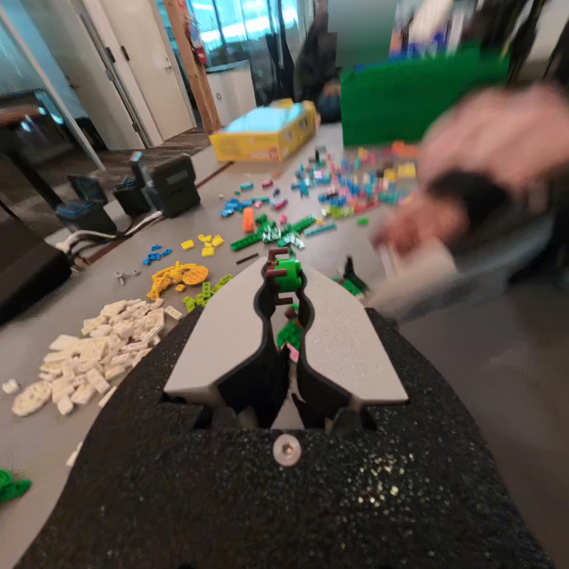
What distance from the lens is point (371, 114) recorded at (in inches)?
20.07

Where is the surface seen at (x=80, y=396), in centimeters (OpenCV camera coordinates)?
(-17.3, 9.5, 20.3)

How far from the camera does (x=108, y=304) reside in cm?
28.1

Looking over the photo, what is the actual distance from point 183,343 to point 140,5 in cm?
565.4

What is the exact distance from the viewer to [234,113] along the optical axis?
4.069 meters

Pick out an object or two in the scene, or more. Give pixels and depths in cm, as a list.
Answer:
- upright green baseplate (415, 98): 46.5 cm
- grey table (461, 369): 18.5 cm
- yellow box (265, 135): 53.7 cm

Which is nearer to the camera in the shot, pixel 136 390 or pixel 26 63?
pixel 136 390

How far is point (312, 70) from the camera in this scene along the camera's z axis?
5.335 feet

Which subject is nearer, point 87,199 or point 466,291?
point 466,291

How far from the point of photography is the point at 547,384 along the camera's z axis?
0.558 feet

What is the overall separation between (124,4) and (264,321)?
17.914 feet

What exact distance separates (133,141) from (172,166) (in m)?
4.793

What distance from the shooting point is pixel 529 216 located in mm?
96

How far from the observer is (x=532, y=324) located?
20.3cm

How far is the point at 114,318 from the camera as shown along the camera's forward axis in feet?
0.843

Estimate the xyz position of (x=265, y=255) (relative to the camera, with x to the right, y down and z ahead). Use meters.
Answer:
(-0.025, -0.039, 0.318)

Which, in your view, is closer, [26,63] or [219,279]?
[219,279]

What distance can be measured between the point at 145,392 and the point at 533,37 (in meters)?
3.747
